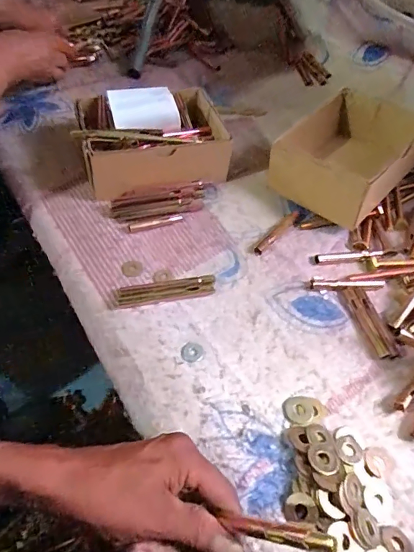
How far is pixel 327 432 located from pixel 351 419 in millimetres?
28

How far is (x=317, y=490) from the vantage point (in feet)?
1.161

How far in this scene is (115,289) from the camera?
18.26 inches

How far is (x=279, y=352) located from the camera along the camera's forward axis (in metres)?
0.439

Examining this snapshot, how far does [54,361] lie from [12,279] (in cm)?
17.0

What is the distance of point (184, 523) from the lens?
29.4 centimetres

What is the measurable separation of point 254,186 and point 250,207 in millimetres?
34

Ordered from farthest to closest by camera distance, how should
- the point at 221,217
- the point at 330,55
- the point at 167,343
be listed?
the point at 330,55
the point at 221,217
the point at 167,343

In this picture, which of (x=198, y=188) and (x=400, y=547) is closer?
(x=400, y=547)

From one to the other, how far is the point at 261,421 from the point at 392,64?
2.116 feet

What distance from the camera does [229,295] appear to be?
47.2 centimetres

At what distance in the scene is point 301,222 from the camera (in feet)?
1.770

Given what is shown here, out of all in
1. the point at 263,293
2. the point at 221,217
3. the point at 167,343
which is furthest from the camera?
the point at 221,217

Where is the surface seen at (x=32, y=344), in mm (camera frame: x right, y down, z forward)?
(-302, 117, 747)

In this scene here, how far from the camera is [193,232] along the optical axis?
0.518 m

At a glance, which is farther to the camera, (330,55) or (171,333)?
(330,55)

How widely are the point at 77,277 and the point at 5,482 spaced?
0.233 metres

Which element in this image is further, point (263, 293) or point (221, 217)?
point (221, 217)

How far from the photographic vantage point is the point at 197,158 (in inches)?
20.37

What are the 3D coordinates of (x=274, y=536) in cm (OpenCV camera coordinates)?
(4.2, 16.3, 28.8)

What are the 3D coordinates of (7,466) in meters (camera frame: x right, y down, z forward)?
(-0.127, 0.119, 0.281)

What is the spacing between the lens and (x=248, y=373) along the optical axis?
0.421 m

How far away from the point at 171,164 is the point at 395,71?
1.544ft
